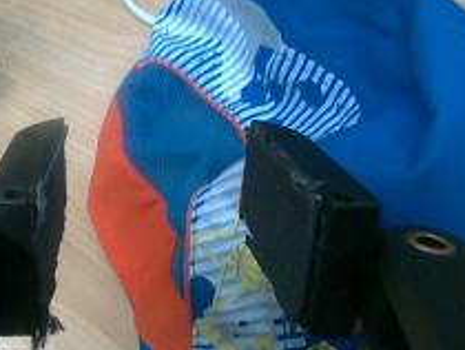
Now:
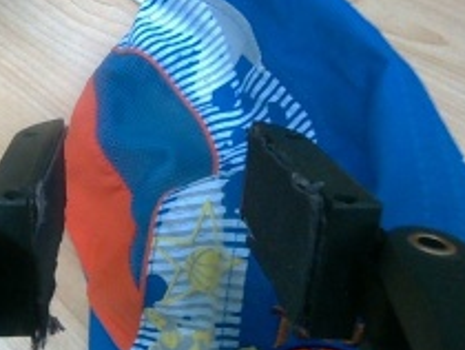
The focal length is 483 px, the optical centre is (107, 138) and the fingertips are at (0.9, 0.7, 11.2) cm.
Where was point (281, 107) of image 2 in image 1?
[313, 83]
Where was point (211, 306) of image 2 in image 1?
[268, 305]
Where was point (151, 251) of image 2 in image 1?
[191, 251]
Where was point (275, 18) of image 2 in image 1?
out of view
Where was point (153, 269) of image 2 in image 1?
[196, 270]
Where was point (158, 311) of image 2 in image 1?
[209, 321]
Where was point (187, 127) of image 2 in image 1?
[217, 127]
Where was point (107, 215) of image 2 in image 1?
[146, 234]
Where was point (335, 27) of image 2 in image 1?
out of view
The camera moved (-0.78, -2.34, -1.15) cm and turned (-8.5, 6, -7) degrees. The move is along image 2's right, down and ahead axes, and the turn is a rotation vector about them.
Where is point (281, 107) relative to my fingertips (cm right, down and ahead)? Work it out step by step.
Same point in image 1: (313, 83)
Lens distortion: small
Without the rotation = (313, 83) rotated by (8.5, -6, 7) degrees = (269, 35)
Shift in y = 35 − 107 = -72 px
Pixels from centre = 35 − 138 = -103 px
Depth = (focal length × move down − pixels from centre × move ahead) ÷ shift = (483 × (-2.34) − (-103) × (-1.15)) ÷ (-72) = (-1130.22 − 118.45) ÷ (-72) = -1248.67 ÷ (-72) = 17.3 cm
Right of the camera = (x − centre x) × depth ÷ focal length = (281 − 107) × 17.3 ÷ 483 = 6.2 cm
Down from the camera = (y − centre y) × depth ÷ focal length = (107 − 138) × 17.3 ÷ 483 = -1.1 cm
From the fingertips = (right, down, depth) − fingertips = (6.2, -1.1, 17.3) − (0.9, 0.7, 11.2) = (5.3, -1.8, 6.1) cm
Between the fingers? no
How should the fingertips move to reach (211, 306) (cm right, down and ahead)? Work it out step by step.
Same point in image 1: (268, 305)
Lens distortion: small
Without the rotation = (268, 305) rotated by (8.5, -6, 7) degrees = (193, 239)
Shift in y = 239 − 306 = -67 px
Pixels from centre = 239 − 138 = 101 px
Depth = (focal length × move down − pixels from centre × move ahead) ÷ shift = (483 × (-2.34) − 101 × (-1.15)) ÷ (-67) = (-1130.22 − (-116.15)) ÷ (-67) = -1014.07 ÷ (-67) = 15.1 cm
Right of the camera = (x − centre x) × depth ÷ focal length = (211 − 107) × 15.1 ÷ 483 = 3.3 cm
Down from the camera = (y − centre y) × depth ÷ focal length = (306 − 138) × 15.1 ÷ 483 = 5.3 cm
From the fingertips = (right, down, depth) − fingertips = (3.3, 5.3, 15.1) − (0.9, 0.7, 11.2) = (2.4, 4.6, 3.9) cm
Between the fingers? no
